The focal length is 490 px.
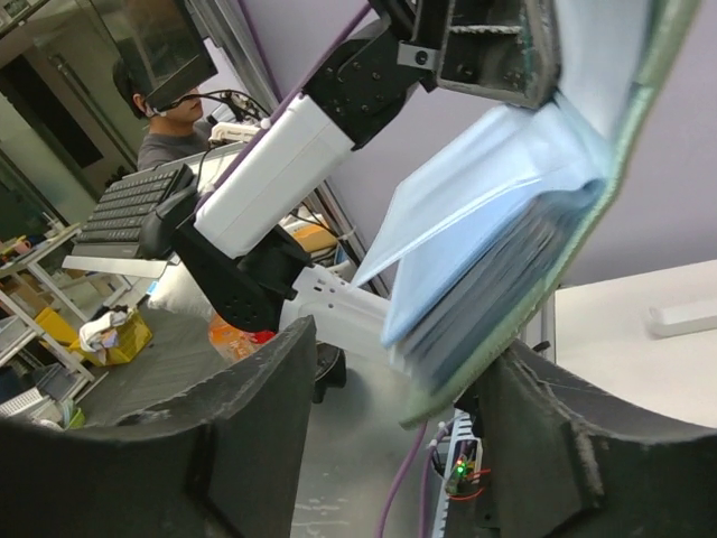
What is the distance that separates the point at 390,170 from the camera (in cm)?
73.4

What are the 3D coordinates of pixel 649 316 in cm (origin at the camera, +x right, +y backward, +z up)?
(36.3, -57.3, -5.9)

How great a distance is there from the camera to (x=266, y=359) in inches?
4.26

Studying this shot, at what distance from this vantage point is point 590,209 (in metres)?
0.099

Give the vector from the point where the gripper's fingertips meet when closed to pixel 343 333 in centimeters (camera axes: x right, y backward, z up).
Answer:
(-2.5, -32.6, -4.5)

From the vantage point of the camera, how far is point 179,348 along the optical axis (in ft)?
10.492

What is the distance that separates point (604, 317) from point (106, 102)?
5.041 meters

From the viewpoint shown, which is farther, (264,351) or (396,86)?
(396,86)

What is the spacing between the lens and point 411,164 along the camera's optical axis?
715mm

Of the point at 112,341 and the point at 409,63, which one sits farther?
the point at 112,341

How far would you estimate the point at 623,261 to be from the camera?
0.702 metres

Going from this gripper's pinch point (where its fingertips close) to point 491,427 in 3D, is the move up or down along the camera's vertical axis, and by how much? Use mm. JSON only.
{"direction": "down", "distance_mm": 23}

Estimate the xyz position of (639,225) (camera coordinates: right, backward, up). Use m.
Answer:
(0.403, -0.661, 0.062)

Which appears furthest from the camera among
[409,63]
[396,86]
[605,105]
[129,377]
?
[129,377]

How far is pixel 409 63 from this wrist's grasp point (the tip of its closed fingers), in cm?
13.4

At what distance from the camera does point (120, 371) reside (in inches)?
131.56

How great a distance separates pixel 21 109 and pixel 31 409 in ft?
10.561

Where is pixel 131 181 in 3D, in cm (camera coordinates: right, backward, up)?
(-35.9, -80.1, 14.0)

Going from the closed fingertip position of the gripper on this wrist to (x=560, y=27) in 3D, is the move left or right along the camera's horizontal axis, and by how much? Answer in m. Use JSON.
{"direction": "right", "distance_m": 0.048}

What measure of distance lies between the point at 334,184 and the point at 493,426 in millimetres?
692

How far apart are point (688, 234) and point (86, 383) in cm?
366.6

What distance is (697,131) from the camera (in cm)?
56.5

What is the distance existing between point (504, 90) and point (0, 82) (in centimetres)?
571.2

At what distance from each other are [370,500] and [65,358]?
138.18 inches

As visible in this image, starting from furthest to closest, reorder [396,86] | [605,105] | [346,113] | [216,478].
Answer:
[346,113], [396,86], [605,105], [216,478]

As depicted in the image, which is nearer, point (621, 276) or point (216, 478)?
point (216, 478)

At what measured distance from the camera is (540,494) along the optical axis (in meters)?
0.079
